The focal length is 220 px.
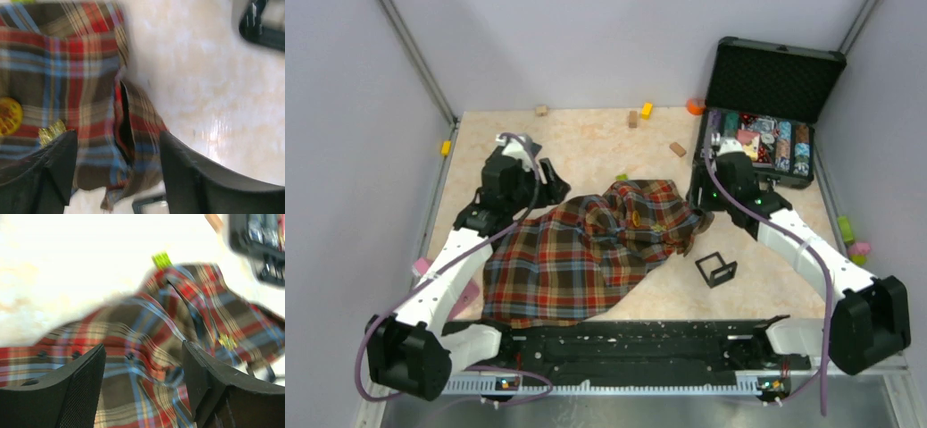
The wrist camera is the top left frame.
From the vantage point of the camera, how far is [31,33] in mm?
259

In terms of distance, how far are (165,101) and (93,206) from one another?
171mm

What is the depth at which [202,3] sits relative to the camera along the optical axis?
0.919 ft

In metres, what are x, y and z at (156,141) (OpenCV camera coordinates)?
(0.011, 0.029, 0.186)

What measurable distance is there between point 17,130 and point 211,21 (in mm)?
270

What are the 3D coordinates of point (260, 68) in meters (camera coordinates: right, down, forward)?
(0.139, -0.046, 0.276)

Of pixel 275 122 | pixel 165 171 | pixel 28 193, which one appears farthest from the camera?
pixel 275 122

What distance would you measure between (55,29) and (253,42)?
0.787ft

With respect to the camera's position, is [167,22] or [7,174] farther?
[167,22]

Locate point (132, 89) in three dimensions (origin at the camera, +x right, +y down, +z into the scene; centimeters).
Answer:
(-1.1, -1.7, 22.6)

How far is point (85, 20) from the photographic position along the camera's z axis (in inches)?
11.02

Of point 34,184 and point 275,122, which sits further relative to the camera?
point 275,122

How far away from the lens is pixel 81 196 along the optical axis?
0.301 meters

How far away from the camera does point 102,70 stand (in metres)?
0.276

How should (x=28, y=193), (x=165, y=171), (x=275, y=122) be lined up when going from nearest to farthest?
1. (x=28, y=193)
2. (x=165, y=171)
3. (x=275, y=122)

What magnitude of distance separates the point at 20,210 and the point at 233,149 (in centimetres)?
26.3

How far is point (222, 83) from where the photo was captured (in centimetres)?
28.0

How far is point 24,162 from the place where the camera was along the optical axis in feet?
0.286

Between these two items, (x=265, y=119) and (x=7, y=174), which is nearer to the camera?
(x=7, y=174)

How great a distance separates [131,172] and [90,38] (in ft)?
0.603

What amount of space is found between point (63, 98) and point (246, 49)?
23.0cm

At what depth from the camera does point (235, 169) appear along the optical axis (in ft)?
0.922

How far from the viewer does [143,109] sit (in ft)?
0.684
